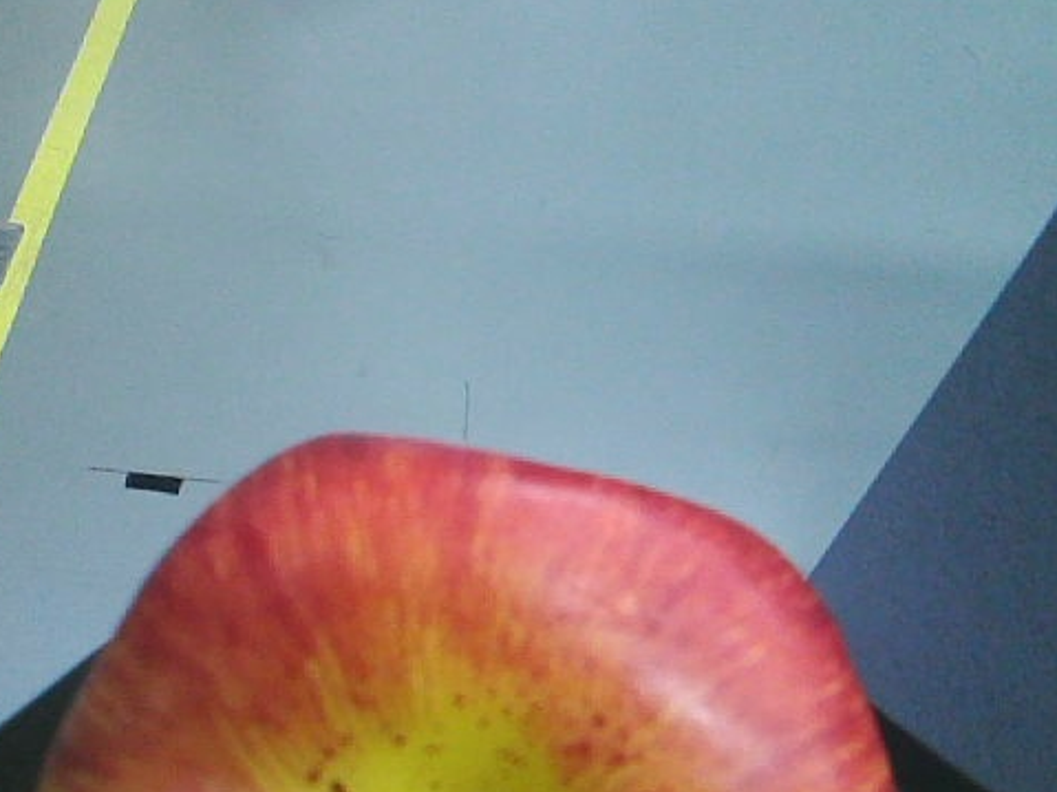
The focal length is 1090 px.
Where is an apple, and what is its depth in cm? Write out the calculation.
Position in the image: (468, 726)
Opposite edges: (65, 723), (874, 723)
Apparent span = 874 - 65 = 809 px
Physical span ~ 6.8 cm
Depth = focal length * physical span / apparent span = 1090 * 6.8 / 809 = 9.2 cm
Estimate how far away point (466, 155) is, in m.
1.55
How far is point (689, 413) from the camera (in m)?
1.31
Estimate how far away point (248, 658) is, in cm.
8.7
